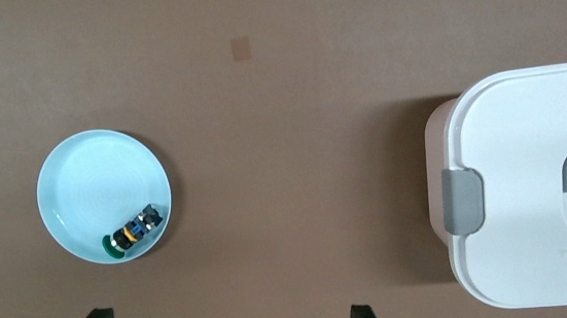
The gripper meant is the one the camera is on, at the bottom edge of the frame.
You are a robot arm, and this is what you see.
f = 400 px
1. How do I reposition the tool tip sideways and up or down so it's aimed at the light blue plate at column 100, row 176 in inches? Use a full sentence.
To point right at the light blue plate at column 100, row 176, I need to shift 8.3 inches to the left and 0.4 inches up.
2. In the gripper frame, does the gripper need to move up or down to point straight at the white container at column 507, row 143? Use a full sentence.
For pointing at the white container at column 507, row 143, the required vertical shift in gripper coordinates is up.
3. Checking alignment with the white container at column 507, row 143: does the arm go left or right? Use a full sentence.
The side of the gripper that the white container at column 507, row 143 is on is the right.
